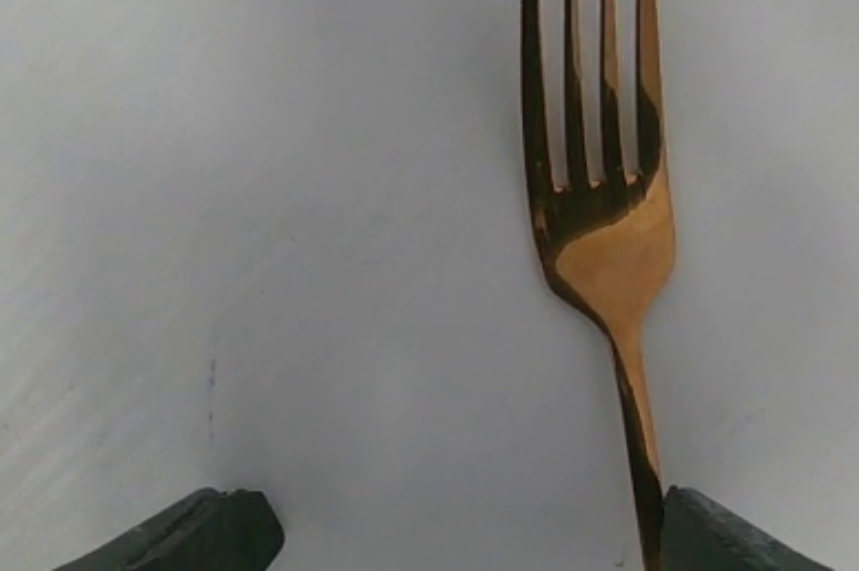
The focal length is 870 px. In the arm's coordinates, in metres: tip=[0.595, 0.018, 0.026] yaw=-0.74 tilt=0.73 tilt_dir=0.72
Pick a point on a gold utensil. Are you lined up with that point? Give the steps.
Gold utensil: at (603, 226)
Spot straight below the gripper: (446, 501)
Error right in the picture ≈ 0.026 m
Error up in the picture ≈ 0.048 m
Picture right, in the arm's axes = (cos(yaw), sin(yaw)) = (cos(-0.74), sin(-0.74)) = (0.738, -0.674)
Picture up, in the arm's axes = (-sin(yaw), cos(yaw)) = (0.674, 0.738)
Move = error right × picture right + error up × picture up = 0.026 × (0.738, -0.674) + 0.048 × (0.674, 0.738) = (0.052, 0.018) m
Goal = tip + move = (0.595, 0.018) + (0.052, 0.018) = (0.647, 0.036) m
Distance to move = √(0.052² + 0.018²) = 0.055 m
Lined up (within 0.02 m)? 0.055 ≥ 0.02, so no
